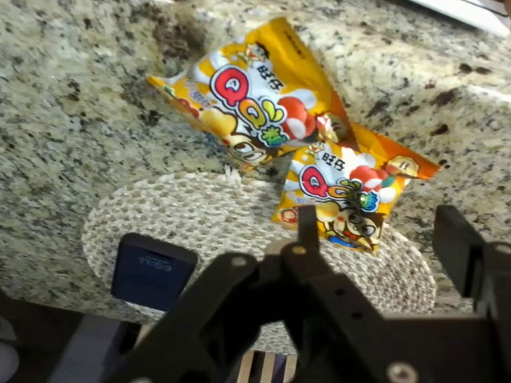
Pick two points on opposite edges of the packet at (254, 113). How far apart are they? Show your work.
Real size ≈ 7.2 cm
Edge pixels: (223, 46), (274, 156)
Apparent size = √((274 − 223)² + (156 − 46)²) = 121 px
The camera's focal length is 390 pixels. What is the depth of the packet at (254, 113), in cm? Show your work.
Distance = focal length × real size ÷ apparent size = 390 × 7.2 ÷ 121 = 23.2 cm
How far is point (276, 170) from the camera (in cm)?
29.3
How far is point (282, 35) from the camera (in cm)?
19.8
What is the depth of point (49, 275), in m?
0.48
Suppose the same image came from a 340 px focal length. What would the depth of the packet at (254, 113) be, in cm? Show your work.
Distance = focal length × real size ÷ apparent size = 340 × 7.2 ÷ 121 = 20.2 cm
